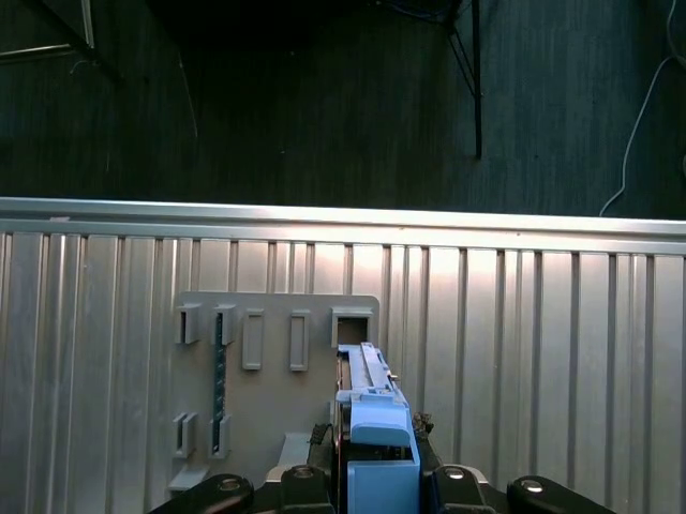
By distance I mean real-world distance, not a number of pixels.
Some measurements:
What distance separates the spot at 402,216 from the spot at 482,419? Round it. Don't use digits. Twenty-three centimetres.
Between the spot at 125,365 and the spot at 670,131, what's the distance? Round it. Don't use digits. One hundred fifty-three centimetres.
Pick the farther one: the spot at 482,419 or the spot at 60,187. The spot at 60,187.
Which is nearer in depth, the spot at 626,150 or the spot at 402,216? The spot at 402,216.
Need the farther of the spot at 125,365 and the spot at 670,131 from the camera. The spot at 670,131.
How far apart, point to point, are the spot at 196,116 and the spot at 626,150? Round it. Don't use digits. One hundred twenty-nine centimetres.
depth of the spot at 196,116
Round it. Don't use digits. One hundred twenty-seven centimetres.
